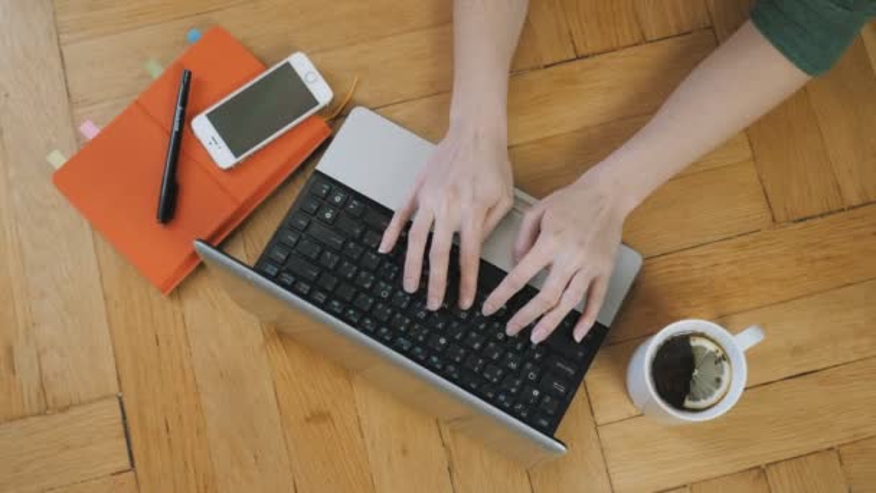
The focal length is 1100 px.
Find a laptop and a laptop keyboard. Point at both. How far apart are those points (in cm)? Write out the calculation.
Laptop: pixel (394, 316), depth ≈ 94.6 cm
Laptop keyboard: pixel (404, 319), depth ≈ 94.6 cm
Difference across the image ≈ 0.9 cm
Depth difference = 94.6 − 94.6 = 0.0 cm
Straight-line distance = √(difference across the image² + depth difference²) = √(0.9² + 0.0²) = 0.9 cm
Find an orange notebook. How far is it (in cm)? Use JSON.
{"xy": [202, 185], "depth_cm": 101.7}
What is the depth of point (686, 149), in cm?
93.8
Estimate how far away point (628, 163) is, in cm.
94.1
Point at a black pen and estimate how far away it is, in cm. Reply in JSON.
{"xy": [173, 152], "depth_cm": 100.9}
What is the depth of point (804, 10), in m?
0.88
